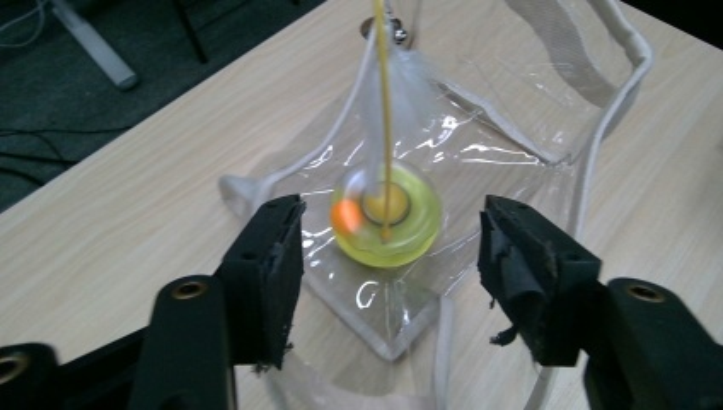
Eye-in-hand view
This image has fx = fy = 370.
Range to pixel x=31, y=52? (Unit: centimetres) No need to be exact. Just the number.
130
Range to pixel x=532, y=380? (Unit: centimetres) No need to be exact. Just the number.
28
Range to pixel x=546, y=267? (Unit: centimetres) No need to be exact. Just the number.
7
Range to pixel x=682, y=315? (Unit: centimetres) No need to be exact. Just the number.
6
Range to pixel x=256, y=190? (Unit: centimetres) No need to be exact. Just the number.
34
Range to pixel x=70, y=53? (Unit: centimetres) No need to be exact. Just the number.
130
